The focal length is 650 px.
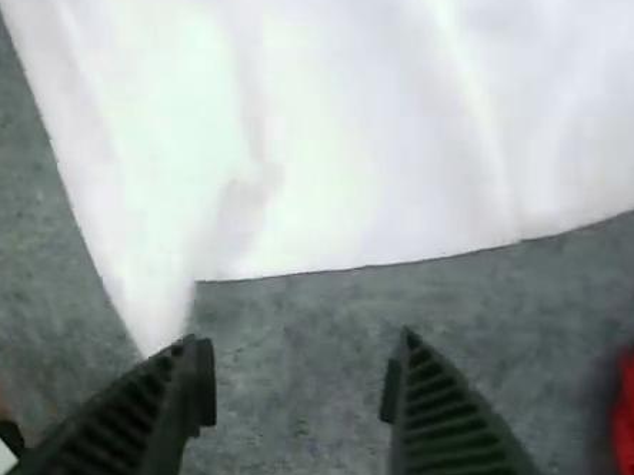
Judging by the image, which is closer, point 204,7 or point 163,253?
point 204,7

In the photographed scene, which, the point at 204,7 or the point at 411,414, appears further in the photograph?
the point at 204,7

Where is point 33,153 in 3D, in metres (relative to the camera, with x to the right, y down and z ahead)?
(-0.065, -0.019, 0.145)

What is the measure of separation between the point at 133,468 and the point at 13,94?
90 millimetres

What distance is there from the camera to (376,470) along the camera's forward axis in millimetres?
194

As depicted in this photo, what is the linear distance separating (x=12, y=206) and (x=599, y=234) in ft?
0.471

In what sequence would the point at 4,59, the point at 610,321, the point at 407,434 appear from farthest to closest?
1. the point at 610,321
2. the point at 4,59
3. the point at 407,434

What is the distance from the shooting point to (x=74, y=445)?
3.65 inches

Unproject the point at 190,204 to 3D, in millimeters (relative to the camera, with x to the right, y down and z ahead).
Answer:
(-30, -8, 154)

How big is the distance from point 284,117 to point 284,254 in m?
0.034

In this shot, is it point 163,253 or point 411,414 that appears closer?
point 411,414

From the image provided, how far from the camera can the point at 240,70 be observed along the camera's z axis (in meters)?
0.143

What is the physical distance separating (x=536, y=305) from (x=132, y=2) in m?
0.124

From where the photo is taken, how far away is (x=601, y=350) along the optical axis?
0.185 meters

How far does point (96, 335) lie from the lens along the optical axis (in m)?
0.165

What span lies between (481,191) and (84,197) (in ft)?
0.311

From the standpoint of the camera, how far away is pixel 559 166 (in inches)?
6.33

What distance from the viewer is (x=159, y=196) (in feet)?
0.498

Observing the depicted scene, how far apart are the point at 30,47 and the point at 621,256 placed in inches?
5.89

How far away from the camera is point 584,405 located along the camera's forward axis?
192 millimetres

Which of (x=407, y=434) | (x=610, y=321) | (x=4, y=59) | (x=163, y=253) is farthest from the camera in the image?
(x=610, y=321)

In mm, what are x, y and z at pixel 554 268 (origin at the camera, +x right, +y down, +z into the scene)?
(60, 8, 173)

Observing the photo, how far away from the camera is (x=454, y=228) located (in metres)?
0.164
